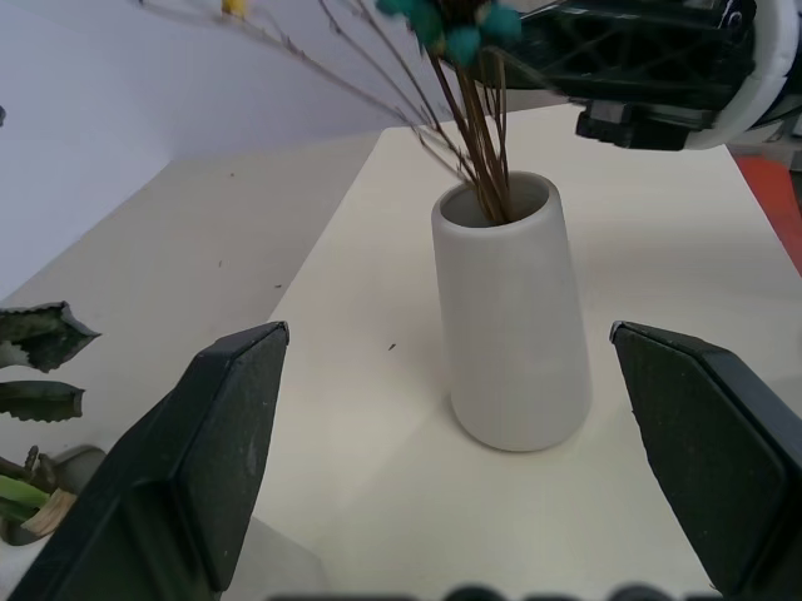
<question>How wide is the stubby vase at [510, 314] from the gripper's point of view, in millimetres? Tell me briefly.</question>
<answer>The stubby vase at [510, 314] measures 68 millimetres across.</answer>
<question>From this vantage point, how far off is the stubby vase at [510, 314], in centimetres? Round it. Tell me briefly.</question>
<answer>Measured from the camera, the stubby vase at [510, 314] is 22 centimetres away.</answer>
